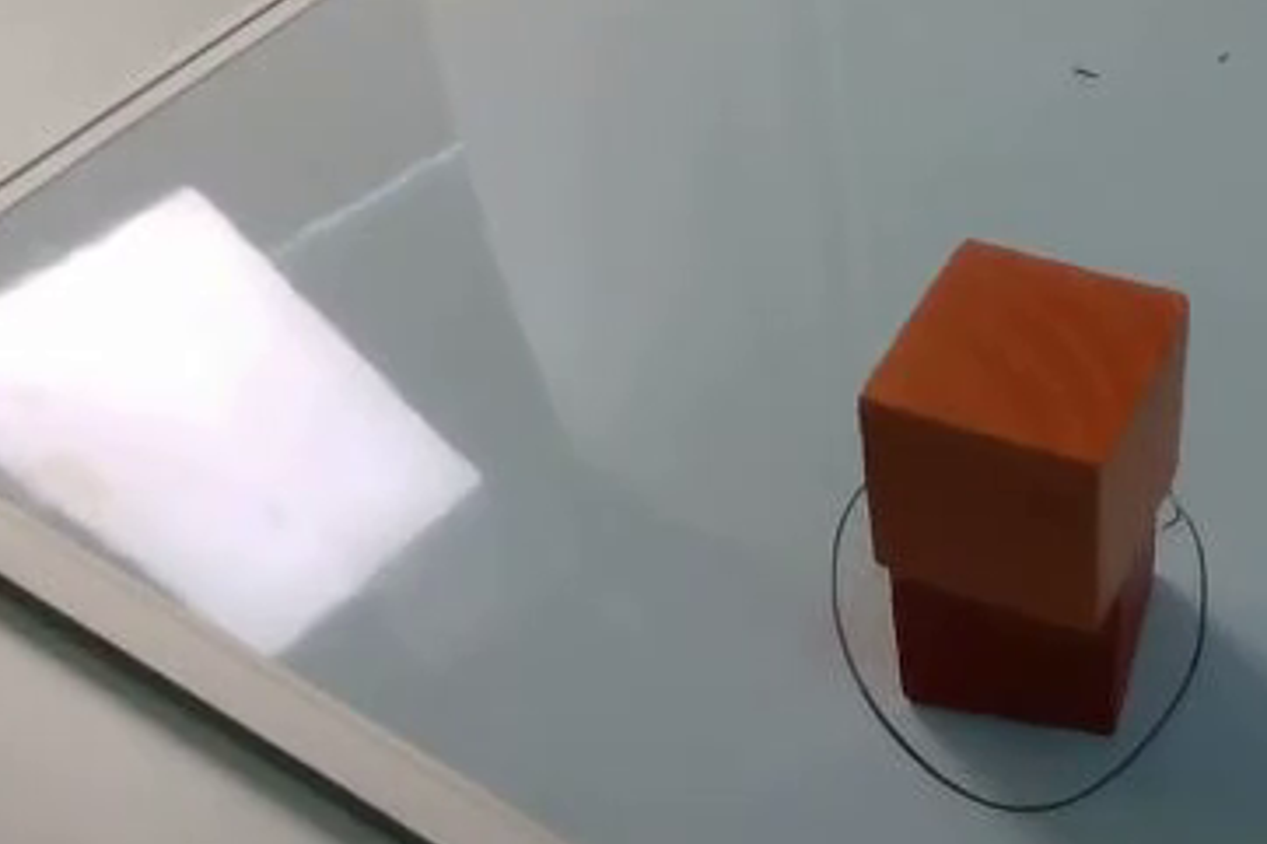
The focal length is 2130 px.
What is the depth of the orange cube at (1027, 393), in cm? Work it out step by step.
True size: about 6.9 cm
Opposite edges: (975, 602), (1061, 262)
Size in the image = sqrt((1061 - 975)^2 + (602 - 262)^2) = 351 px
Distance = focal length * true size / size in the image = 2130 * 6.9 / 351 = 41.9 cm
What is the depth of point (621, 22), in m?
0.665
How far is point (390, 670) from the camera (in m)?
0.495
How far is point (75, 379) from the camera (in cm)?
56.6
